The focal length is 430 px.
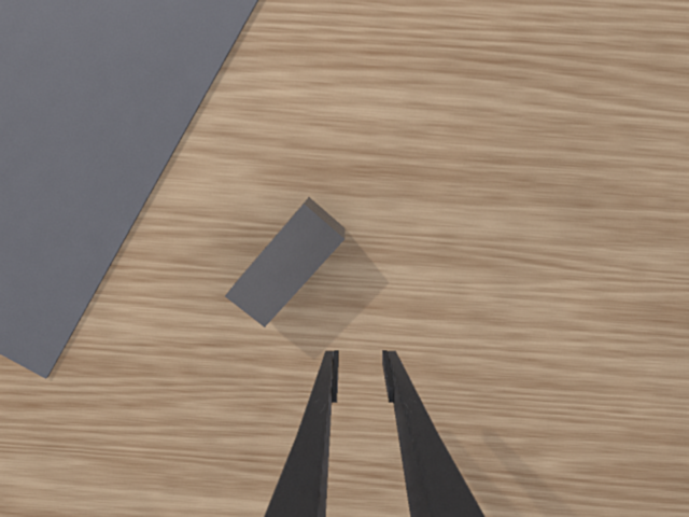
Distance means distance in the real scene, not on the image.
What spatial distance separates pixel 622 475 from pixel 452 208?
19.1 centimetres

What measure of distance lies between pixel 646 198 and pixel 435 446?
0.181 m

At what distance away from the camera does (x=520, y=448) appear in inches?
9.59

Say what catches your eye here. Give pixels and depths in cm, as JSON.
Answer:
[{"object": "block", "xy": [286, 262], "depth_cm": 18.9}]

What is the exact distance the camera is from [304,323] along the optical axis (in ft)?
0.733

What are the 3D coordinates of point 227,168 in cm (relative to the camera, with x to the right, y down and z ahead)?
(-5.6, -4.3, 20.2)

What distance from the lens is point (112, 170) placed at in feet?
0.658

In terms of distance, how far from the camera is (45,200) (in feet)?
0.671

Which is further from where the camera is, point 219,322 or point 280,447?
point 280,447

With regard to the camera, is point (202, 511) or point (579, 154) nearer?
point (579, 154)

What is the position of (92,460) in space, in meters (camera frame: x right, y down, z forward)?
(-0.147, 0.117, 0.247)

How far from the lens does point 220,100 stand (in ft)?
0.637

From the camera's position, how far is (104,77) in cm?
19.0

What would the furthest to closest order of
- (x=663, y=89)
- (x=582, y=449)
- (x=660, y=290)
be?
1. (x=582, y=449)
2. (x=660, y=290)
3. (x=663, y=89)

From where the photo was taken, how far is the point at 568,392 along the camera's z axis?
0.234 m

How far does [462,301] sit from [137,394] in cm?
18.4

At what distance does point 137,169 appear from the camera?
0.200 metres

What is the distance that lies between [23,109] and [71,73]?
29 mm
